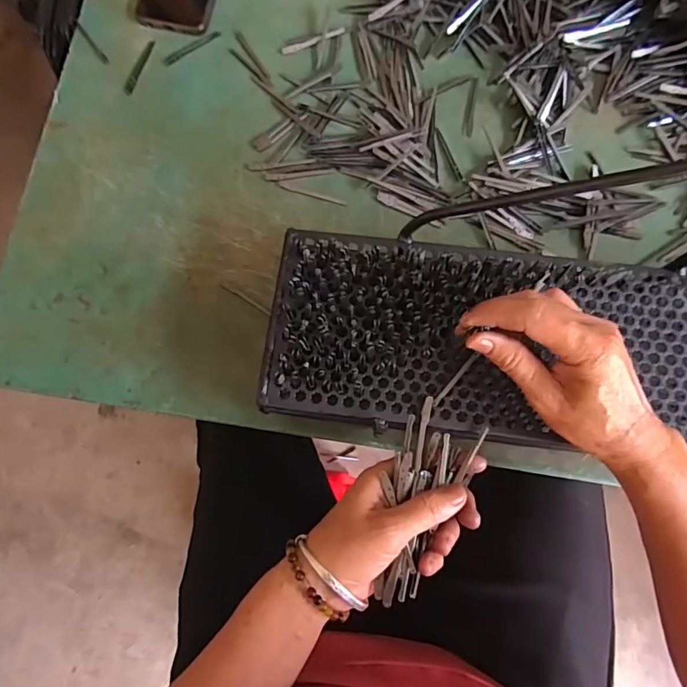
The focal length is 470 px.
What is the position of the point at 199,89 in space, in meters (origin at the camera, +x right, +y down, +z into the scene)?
(-0.147, -0.258, 0.489)

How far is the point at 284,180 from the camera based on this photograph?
459 millimetres

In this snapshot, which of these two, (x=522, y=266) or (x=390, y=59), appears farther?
(x=390, y=59)

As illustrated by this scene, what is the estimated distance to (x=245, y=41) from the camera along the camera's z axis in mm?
504

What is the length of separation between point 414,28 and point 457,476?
44.8 centimetres

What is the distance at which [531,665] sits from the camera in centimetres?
37.3

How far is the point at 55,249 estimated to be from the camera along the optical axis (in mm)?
450

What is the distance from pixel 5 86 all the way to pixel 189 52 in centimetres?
113.6

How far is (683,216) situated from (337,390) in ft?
1.203

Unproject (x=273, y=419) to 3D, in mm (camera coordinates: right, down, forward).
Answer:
(-60, 65, 394)

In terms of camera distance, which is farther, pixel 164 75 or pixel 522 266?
pixel 164 75

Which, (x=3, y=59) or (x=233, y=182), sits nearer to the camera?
(x=233, y=182)

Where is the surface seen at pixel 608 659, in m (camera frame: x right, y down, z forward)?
(0.229, 0.273, 0.391)

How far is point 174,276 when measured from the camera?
0.437m

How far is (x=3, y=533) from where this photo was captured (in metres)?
0.981

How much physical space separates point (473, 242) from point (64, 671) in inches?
44.12

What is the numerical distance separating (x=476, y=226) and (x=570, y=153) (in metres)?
0.120

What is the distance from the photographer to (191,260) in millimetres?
439

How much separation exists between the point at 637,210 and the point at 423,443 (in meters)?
0.307

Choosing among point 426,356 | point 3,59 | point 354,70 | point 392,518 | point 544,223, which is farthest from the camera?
point 3,59

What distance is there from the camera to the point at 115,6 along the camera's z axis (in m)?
0.513

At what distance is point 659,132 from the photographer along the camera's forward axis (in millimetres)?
450

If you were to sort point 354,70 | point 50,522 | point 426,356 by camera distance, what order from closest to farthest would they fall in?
point 426,356
point 354,70
point 50,522
